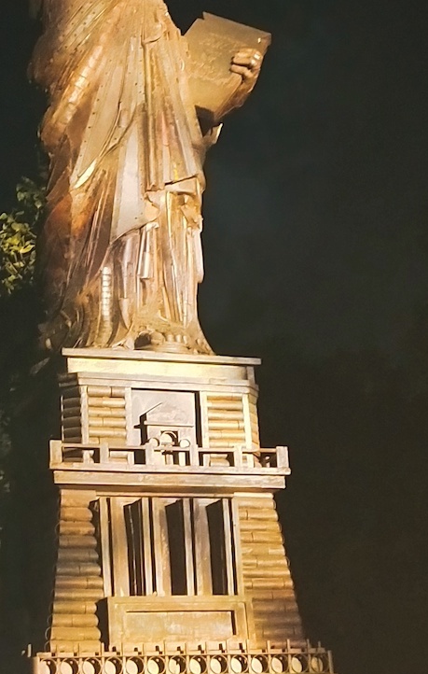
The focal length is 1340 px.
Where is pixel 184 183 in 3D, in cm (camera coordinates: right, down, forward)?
(-39, -201, 1750)

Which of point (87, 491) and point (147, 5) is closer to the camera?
point (87, 491)

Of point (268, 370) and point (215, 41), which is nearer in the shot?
point (215, 41)

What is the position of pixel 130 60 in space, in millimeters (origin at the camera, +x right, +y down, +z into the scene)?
(-1117, -3701, 17719)

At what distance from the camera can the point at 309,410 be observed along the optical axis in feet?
85.9

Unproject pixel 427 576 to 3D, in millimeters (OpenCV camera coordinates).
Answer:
(3596, 4037, 23437)

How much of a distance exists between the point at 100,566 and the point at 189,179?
17.8 ft

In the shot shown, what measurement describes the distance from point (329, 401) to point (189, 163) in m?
9.66

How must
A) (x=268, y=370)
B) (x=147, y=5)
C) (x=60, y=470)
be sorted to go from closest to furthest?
(x=60, y=470), (x=147, y=5), (x=268, y=370)

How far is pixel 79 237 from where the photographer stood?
17.1 metres

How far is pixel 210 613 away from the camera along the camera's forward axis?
597 inches

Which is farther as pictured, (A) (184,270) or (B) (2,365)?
(B) (2,365)

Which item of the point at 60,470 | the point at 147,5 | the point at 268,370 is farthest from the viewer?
the point at 268,370

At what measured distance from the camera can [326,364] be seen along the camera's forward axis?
1055 inches

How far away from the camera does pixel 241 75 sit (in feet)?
60.9

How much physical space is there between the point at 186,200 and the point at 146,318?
74.7 inches

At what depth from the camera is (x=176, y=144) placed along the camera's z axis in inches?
696

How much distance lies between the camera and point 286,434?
26.0 meters

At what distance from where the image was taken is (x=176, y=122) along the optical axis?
17.8 meters

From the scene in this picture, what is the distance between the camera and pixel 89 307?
16.7m

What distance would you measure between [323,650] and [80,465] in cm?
335

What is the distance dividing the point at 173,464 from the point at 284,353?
11971mm

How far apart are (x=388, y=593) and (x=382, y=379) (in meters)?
4.96
